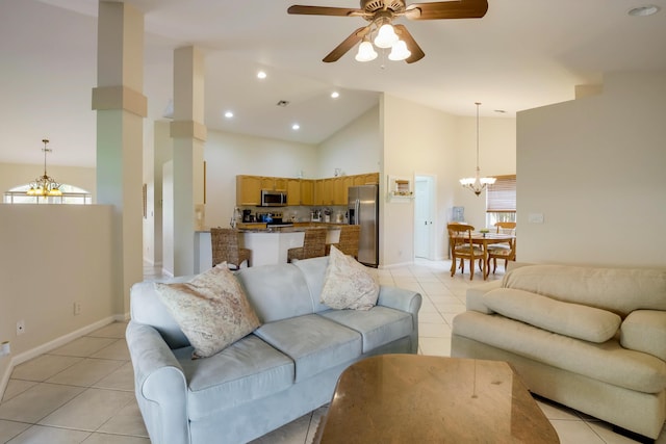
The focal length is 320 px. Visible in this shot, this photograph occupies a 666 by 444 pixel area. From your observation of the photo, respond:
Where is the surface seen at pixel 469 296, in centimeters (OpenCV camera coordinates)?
(110, 60, 255)

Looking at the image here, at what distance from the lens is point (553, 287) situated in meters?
2.32

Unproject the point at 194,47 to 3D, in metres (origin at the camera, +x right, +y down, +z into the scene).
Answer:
(-1.97, -2.48, 4.49)

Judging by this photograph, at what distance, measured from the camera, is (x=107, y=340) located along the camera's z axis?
300cm

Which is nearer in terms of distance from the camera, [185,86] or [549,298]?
[549,298]

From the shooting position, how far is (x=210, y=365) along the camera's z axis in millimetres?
1596

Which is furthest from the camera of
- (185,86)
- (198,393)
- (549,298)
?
(185,86)

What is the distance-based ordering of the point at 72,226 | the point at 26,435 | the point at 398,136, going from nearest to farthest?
the point at 26,435 → the point at 72,226 → the point at 398,136

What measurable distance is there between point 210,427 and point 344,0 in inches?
152

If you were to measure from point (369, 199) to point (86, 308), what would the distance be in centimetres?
509

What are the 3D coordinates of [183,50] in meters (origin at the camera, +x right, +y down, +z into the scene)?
(-2.13, -2.45, 4.52)

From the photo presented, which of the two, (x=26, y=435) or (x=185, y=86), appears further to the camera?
(x=185, y=86)

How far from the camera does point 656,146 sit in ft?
11.4

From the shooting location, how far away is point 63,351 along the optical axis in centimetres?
276

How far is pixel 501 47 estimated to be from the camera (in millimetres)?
3811

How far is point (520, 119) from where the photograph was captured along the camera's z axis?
4.23 m

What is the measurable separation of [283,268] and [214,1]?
298 centimetres

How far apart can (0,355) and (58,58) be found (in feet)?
13.7

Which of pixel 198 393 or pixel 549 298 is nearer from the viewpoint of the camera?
pixel 198 393

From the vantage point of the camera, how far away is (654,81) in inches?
138

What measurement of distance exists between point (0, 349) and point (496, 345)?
3414 millimetres

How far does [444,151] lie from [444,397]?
23.5 feet

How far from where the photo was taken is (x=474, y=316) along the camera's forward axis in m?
2.38
